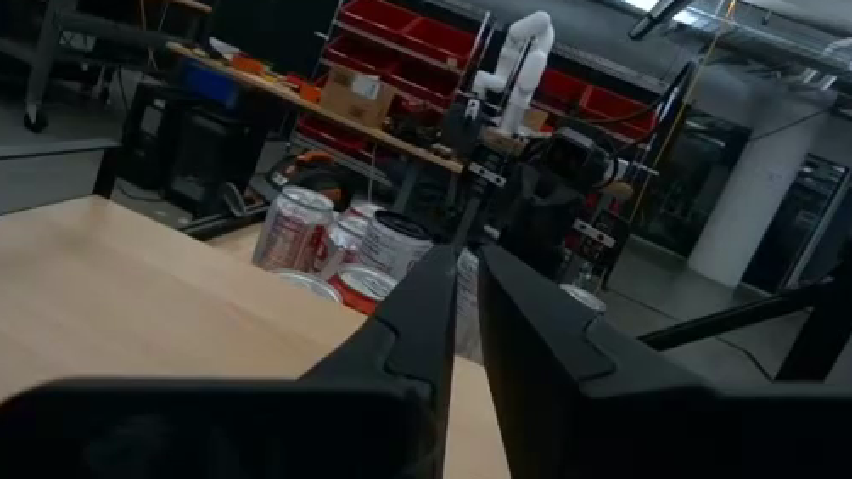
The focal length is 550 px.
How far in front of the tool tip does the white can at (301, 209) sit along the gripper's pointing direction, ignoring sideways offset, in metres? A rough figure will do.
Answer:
About 0.39 m
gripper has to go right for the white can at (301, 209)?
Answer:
Nope
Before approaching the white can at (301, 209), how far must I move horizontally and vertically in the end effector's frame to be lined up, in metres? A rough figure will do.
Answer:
Left 0.12 m, down 0.15 m
